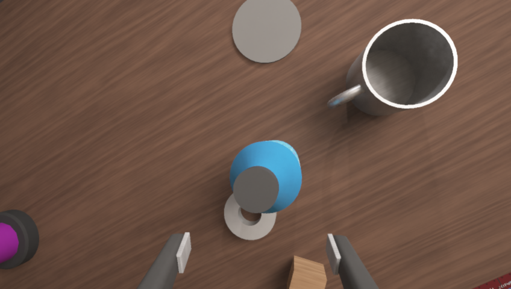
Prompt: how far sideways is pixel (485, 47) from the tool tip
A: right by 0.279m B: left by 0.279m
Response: A

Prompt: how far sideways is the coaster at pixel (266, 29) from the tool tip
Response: right by 0.010m

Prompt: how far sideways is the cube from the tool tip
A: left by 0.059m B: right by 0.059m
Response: B

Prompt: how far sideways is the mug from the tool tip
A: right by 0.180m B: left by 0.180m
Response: A

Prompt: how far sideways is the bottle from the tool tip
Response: right by 0.002m

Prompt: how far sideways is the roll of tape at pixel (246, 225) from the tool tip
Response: left by 0.016m

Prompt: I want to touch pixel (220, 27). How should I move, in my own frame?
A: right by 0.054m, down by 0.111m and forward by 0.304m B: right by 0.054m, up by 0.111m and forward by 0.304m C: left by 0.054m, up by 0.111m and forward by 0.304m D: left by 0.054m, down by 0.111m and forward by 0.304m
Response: C

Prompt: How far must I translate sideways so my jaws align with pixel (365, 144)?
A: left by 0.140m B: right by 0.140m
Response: B

